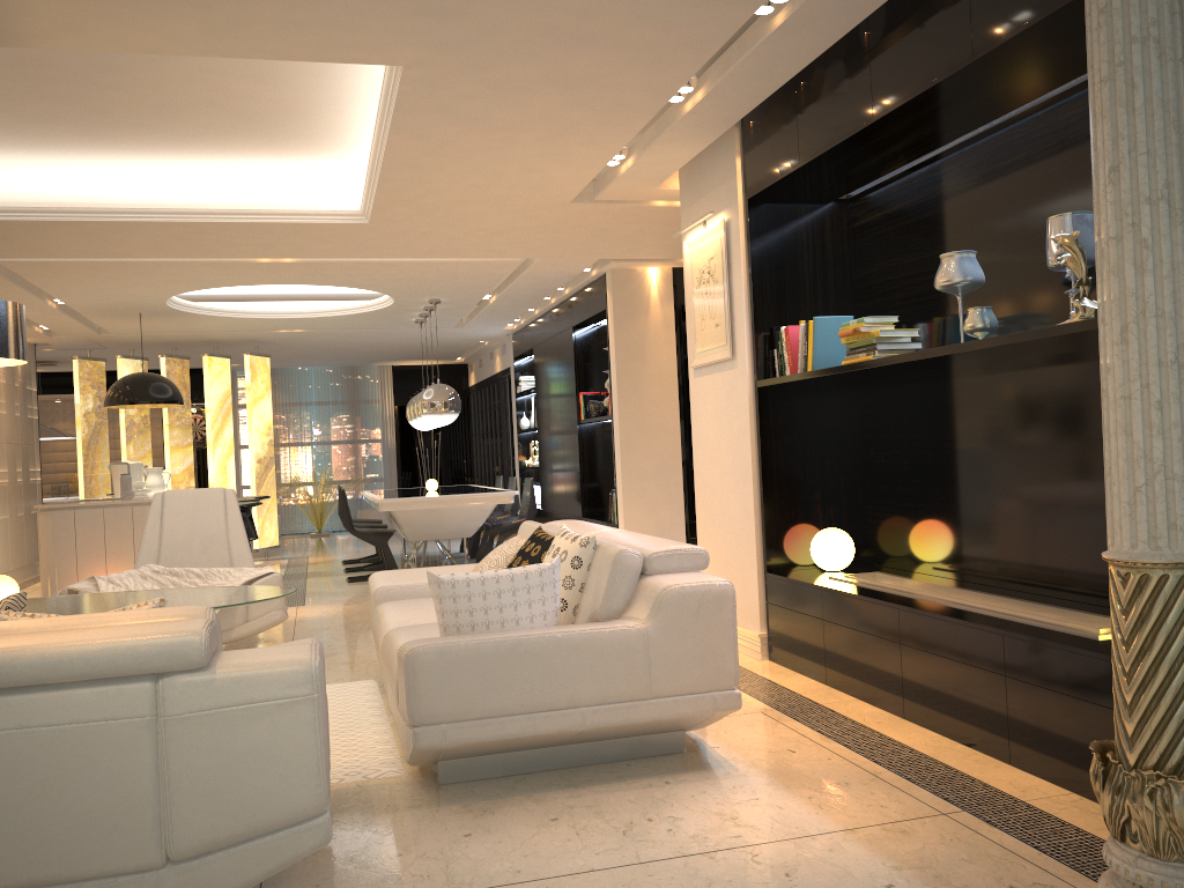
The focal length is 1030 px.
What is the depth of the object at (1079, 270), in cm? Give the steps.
Opposite edges: (1068, 233), (1082, 320)
True span ≈ 26.9 cm
Apparent span = √((1082 − 1068)² + (320 − 233)²) = 88 px
Distance = focal length × true span / apparent span = 1030 × 26.9 / 88 = 314.9 cm
